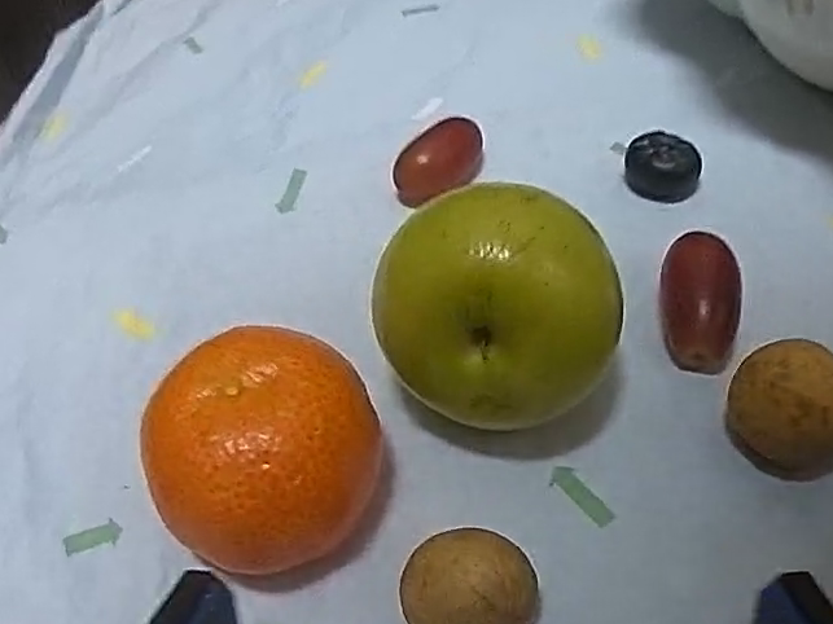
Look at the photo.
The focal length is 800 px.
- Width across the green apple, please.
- About 4.5 centimeters
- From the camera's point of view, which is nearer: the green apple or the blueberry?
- The green apple
